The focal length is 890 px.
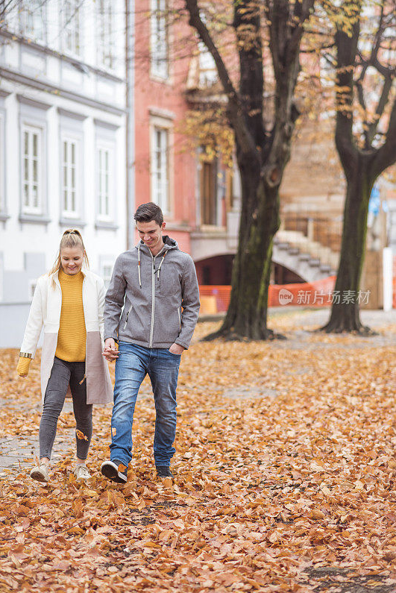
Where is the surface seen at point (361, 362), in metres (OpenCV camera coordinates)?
(2.72, 1.09, 14.88)

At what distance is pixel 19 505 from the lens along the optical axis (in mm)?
5585

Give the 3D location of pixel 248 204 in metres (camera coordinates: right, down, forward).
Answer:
(1.00, -1.82, 17.61)

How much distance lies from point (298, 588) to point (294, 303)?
952 inches

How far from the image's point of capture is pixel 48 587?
14.0 ft

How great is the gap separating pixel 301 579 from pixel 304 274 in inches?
998

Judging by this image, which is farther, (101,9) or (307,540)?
(101,9)

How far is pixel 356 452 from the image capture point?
748cm

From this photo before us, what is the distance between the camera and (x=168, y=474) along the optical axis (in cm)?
634

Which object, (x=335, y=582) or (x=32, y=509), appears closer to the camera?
(x=335, y=582)

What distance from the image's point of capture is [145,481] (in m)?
6.24

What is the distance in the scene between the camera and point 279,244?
29549 millimetres

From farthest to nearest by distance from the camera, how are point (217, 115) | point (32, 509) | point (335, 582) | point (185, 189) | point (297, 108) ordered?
point (185, 189) > point (217, 115) > point (297, 108) > point (32, 509) > point (335, 582)

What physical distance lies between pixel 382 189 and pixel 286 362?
19.6 meters

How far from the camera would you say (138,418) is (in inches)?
364

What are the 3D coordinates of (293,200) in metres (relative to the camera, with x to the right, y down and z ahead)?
(3.44, -3.47, 32.16)

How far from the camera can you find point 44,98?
20329mm

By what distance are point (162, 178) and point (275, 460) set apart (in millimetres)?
21890

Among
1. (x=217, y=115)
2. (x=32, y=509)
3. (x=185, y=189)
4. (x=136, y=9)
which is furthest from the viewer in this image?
(x=185, y=189)

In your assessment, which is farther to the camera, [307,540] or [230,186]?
[230,186]

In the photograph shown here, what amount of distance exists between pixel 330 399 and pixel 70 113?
13.1 metres

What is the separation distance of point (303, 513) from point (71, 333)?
1949 millimetres

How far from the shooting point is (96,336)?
6.10m
